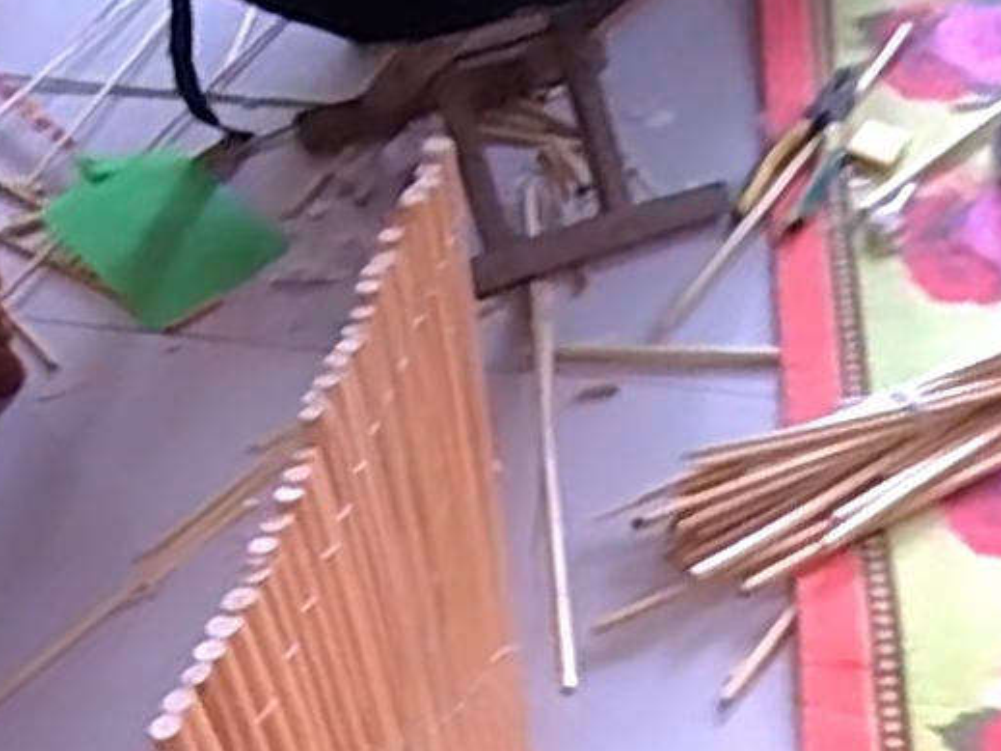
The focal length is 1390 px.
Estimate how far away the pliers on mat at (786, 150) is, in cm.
116.4
